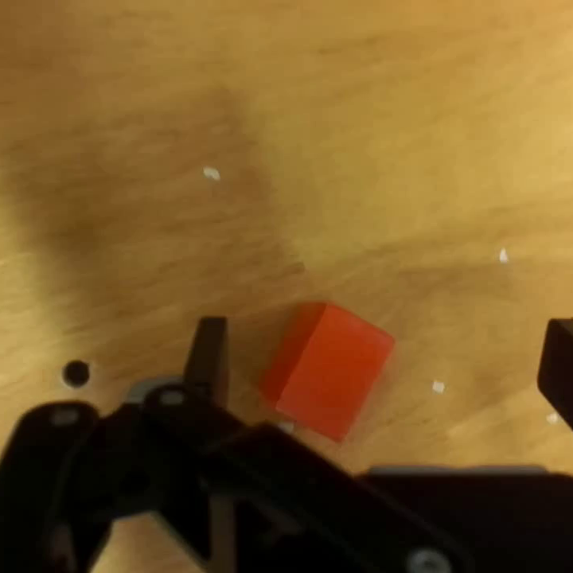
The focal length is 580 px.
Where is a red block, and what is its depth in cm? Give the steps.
Position in the image: (336, 375)
Endpoints: (298, 424), (351, 312)
Size in pixels = sqrt((351 - 298)^2 + (424 - 312)^2) = 124 px
Physical size ≈ 3.9 cm
Depth = focal length * physical size / size in pixels = 580 * 3.9 / 124 = 18.2 cm
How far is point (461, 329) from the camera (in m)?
0.226
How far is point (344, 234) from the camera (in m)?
0.219
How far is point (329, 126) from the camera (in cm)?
21.9
